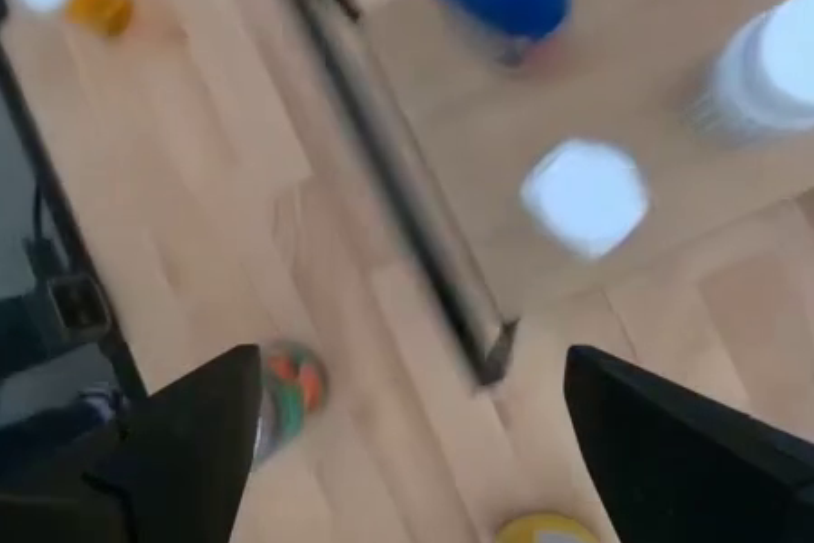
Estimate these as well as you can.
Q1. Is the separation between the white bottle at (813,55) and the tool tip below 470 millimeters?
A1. Yes.

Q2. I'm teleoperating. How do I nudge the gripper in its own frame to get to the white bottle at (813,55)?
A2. Right: 146 millimeters, up: 54 millimeters, forward: 121 millimeters.

